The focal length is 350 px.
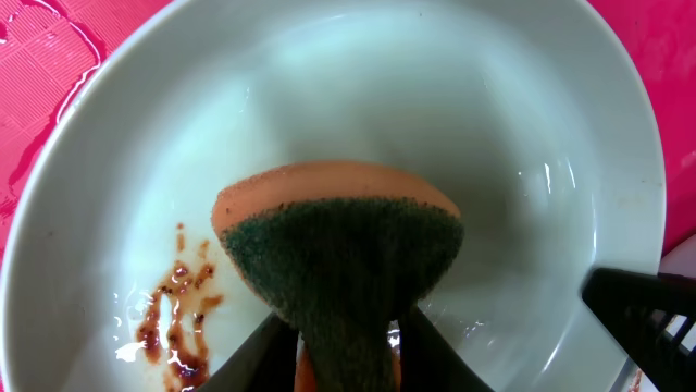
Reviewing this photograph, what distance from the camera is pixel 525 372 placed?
0.141 meters

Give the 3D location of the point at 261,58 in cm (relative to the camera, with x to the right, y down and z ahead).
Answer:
(-2.1, -3.4, 8.7)

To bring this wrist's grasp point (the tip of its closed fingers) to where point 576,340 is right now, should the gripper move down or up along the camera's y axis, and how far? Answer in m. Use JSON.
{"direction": "down", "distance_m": 0.024}

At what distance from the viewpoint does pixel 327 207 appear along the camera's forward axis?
0.074 metres

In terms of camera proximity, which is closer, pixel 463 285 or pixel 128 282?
pixel 128 282

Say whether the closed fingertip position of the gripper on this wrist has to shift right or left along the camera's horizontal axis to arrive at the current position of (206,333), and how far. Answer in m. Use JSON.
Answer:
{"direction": "left", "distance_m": 0.039}

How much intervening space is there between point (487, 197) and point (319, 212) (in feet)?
0.224

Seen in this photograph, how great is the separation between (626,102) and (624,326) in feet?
0.258

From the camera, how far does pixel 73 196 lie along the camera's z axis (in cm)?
7.8

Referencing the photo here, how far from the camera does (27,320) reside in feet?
0.258

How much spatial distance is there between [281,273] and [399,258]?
0.084 ft

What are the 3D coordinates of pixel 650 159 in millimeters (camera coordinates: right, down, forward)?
(107, -13, 123)

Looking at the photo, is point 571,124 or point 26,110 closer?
point 26,110

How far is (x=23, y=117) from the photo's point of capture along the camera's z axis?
0.255ft

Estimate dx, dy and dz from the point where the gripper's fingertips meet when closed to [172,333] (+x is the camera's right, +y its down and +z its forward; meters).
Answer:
(-0.048, 0.004, 0.001)

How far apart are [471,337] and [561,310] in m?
0.040

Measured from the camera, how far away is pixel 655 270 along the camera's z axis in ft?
0.417

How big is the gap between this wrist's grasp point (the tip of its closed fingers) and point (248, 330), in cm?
2.9

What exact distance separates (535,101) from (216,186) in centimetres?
10.0

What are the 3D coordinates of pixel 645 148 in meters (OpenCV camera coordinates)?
(0.104, -0.017, 0.122)

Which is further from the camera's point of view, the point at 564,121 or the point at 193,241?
the point at 564,121

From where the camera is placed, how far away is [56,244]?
0.079 m

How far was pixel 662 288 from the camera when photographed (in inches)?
4.61

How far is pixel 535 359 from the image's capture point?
0.141m

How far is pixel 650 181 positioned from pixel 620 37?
52 mm
